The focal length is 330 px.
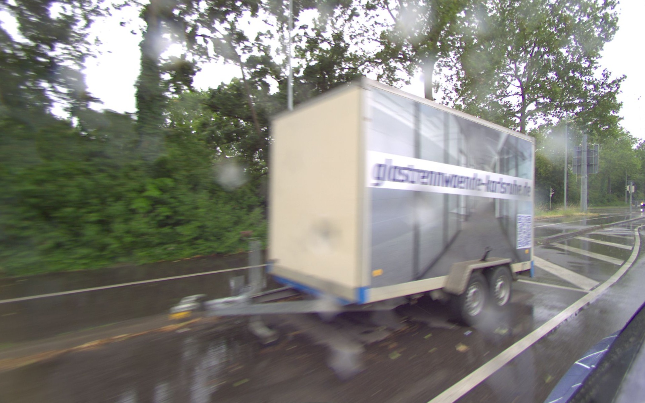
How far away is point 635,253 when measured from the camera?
943 centimetres

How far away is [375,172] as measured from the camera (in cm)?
339

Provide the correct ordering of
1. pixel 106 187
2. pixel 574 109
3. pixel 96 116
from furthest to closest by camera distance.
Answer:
pixel 574 109, pixel 96 116, pixel 106 187

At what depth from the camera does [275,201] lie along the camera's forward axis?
4707 mm

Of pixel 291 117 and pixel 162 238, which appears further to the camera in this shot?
pixel 162 238

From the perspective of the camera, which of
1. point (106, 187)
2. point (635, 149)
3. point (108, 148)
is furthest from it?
point (635, 149)

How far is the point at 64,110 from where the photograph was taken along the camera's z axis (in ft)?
34.4

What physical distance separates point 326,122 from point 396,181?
1029 mm

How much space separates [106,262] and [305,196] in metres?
4.82

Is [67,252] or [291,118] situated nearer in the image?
[291,118]

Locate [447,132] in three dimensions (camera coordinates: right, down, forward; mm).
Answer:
(1603, -770, 4115)

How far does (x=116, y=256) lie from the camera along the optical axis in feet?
22.3

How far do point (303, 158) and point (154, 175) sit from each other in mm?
5406

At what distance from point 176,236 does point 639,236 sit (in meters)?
17.5

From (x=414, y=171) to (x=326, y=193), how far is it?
101cm

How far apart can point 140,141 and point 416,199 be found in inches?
264

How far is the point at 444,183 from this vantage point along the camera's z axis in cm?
409

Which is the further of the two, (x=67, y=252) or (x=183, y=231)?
(x=183, y=231)

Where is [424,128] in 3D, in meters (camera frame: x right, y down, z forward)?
(1.23, -0.77, 3.84)

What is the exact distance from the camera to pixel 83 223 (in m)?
6.58

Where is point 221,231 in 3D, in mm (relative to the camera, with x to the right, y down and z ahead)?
(-2558, 867, 8812)

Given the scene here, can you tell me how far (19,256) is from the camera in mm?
5933

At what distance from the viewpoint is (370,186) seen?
131 inches
